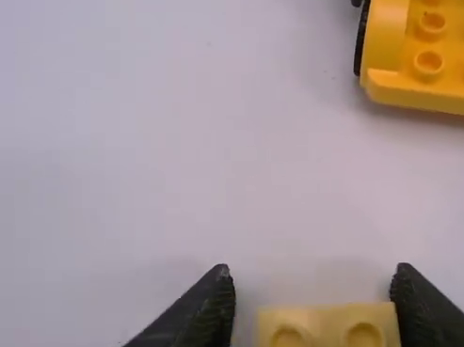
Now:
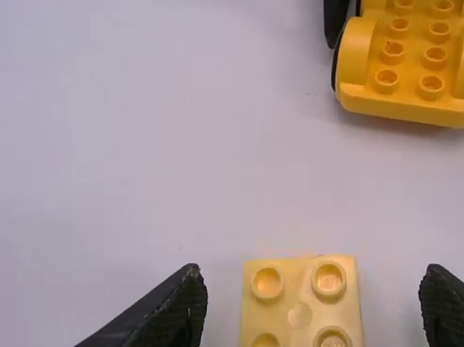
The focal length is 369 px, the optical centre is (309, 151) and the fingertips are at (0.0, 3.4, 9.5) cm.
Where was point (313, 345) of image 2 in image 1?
out of view
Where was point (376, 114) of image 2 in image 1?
[413, 106]
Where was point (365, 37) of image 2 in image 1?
[400, 8]
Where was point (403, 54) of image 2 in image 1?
[445, 28]
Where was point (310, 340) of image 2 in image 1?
out of view
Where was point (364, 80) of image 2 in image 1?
[399, 64]
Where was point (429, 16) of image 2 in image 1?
out of view
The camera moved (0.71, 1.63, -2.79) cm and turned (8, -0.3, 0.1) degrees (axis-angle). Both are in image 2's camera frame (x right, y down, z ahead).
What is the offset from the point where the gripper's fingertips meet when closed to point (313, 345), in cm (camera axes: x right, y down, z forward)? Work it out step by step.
Same point in image 1: out of view, so can't triangulate
Depth by eye ≈ 8.5 cm
Right of the camera = (x − centre x) × depth ÷ focal length = (313 − 309) × 8.5 ÷ 369 = 0.1 cm
Down from the camera = (y − centre y) × depth ÷ focal length = (345 − 151) × 8.5 ÷ 369 = 4.5 cm
Offset = (right, down, depth) − fingertips = (0.1, 4.5, 8.5) − (0.0, 3.4, 9.5) = (0.1, 1.1, -1.0) cm
Between the fingers? yes
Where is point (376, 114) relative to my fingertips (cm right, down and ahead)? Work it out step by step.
Same point in image 1: (413, 106)
Lens distortion: small
With the camera's turn undone = (413, 106) rotated by (-8, 0.3, -0.1) degrees = (414, 158)
Parallax in y = 158 − 114 = 44 px
Pixels from centre = 158 − 151 = 7 px
Depth = (focal length × move down − pixels from centre × move ahead) ÷ parallax = (369 × 1.63 − 7 × (-2.79)) ÷ 44 = (601.47 − (-19.53)) ÷ 44 = 621 ÷ 44 = 14.1 cm
Right of the camera = (x − centre x) × depth ÷ focal length = (376 − 309) × 14.1 ÷ 369 = 2.6 cm
Down from the camera = (y − centre y) × depth ÷ focal length = (114 − 151) × 14.1 ÷ 369 = -1.4 cm
Offset = (right, down, depth) − fingertips = (2.6, -1.4, 14.1) − (0.0, 3.4, 9.5) = (2.6, -4.8, 4.6) cm
Between the fingers? no
